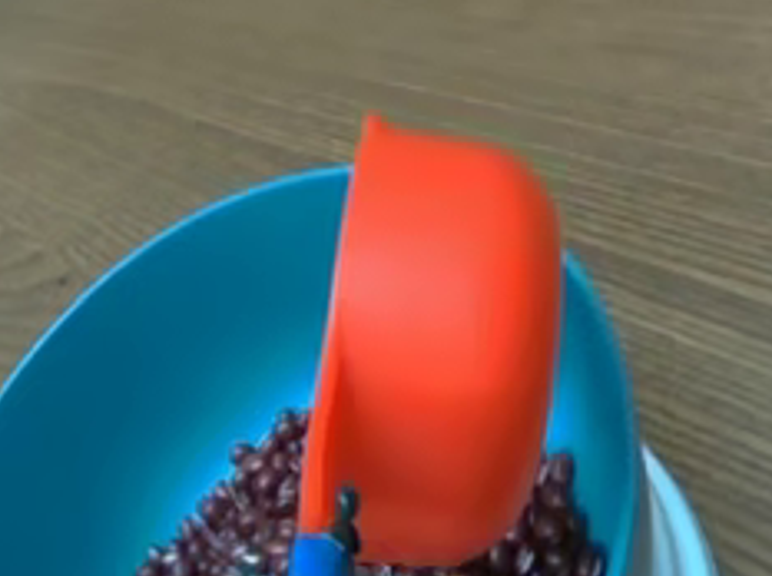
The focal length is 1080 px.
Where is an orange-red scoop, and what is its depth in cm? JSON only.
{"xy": [445, 276], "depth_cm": 14.0}
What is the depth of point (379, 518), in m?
0.145
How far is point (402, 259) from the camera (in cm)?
14.1
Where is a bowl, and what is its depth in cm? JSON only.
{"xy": [167, 372], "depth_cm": 28.9}
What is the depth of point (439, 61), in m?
0.442
